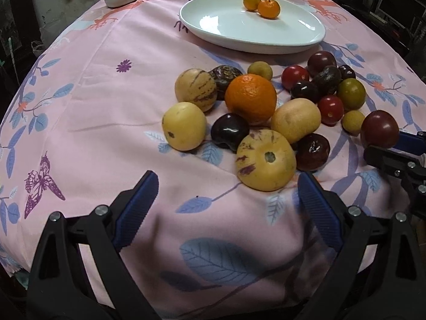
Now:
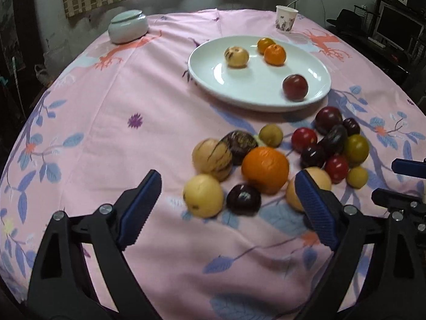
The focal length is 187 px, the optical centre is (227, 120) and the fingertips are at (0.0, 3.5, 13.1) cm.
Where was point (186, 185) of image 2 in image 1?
[166, 113]
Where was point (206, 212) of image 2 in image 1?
[184, 141]
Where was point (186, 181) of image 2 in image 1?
[166, 111]
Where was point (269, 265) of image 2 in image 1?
[254, 207]
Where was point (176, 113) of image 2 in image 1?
[165, 56]
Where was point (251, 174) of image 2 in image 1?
[235, 99]
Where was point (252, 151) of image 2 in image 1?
[237, 78]
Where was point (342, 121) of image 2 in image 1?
[337, 66]
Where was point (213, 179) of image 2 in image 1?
[195, 107]
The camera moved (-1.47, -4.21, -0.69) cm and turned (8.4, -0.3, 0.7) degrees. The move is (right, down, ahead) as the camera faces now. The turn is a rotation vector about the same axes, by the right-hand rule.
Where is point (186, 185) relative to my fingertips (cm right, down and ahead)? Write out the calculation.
In image 1: (166, 113)
Lens distortion: too large to triangulate
Estimated depth ≈ 15.2 cm
Right of the camera ≈ -3.5 cm
Down from the camera ≈ 5.7 cm
Offset = (right, down, depth) − fingertips = (-3.5, 5.7, 15.2) − (0.0, 3.5, 13.1) = (-3.5, 2.2, 2.1) cm
Would the fingertips close on that exact spot? no
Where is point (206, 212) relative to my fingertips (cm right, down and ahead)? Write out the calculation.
In image 1: (184, 141)
Lens distortion: too large to triangulate
Estimated depth ≈ 14.5 cm
Right of the camera ≈ -1.8 cm
Down from the camera ≈ 7.9 cm
Offset = (right, down, depth) − fingertips = (-1.8, 7.9, 14.5) − (0.0, 3.5, 13.1) = (-1.8, 4.4, 1.4) cm
Would the fingertips close on that exact spot? no
